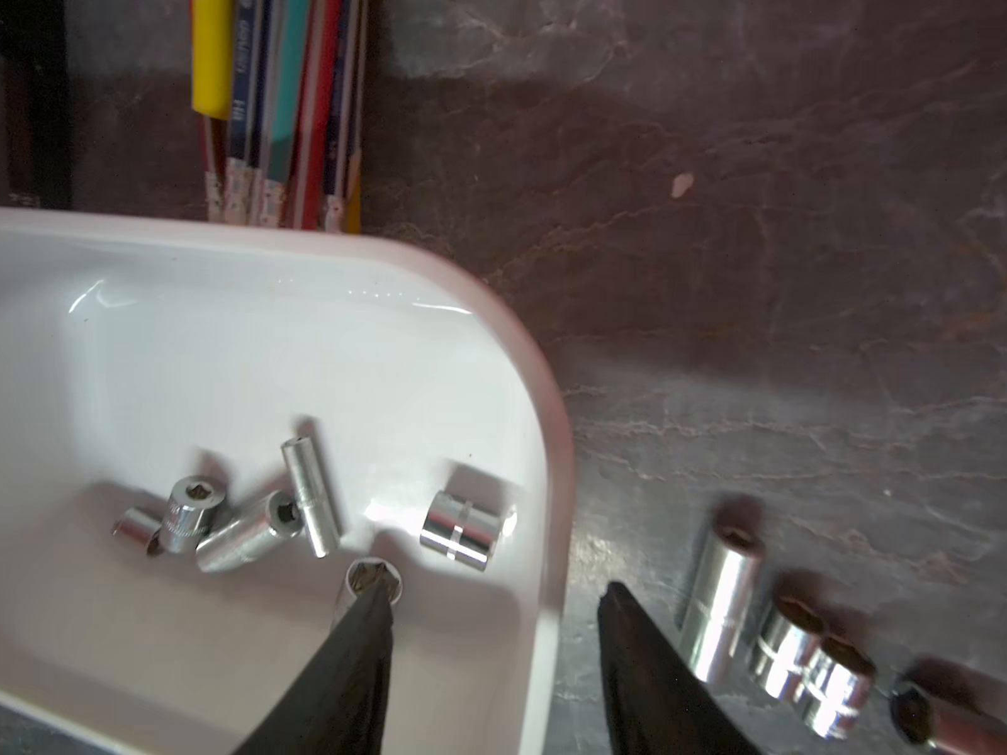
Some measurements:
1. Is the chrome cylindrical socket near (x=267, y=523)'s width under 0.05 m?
Yes
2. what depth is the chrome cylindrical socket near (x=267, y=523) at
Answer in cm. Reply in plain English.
From where the picture was taken, the chrome cylindrical socket near (x=267, y=523) is about 17.7 cm away.
